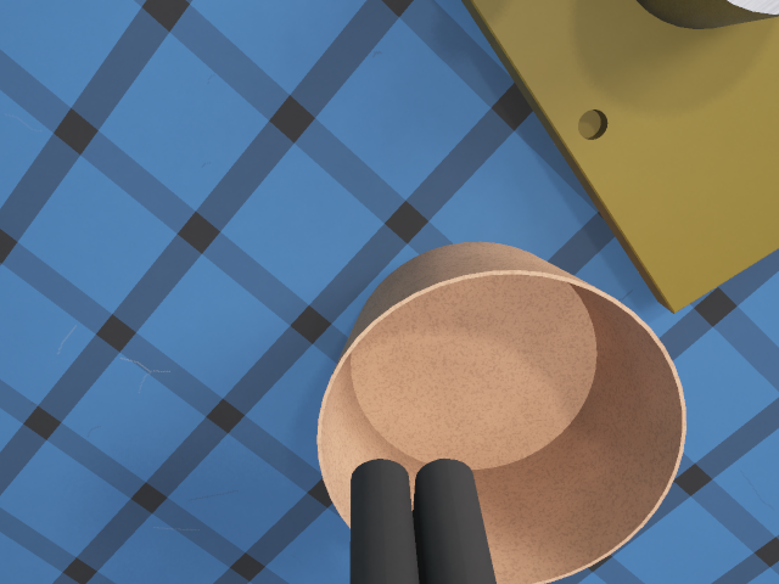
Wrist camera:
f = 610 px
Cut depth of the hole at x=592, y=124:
0.2 inches
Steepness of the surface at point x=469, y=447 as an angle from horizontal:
0°
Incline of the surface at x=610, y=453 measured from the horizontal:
83°
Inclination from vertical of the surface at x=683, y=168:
90°
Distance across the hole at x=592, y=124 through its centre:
0.3 inches
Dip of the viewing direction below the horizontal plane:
72°
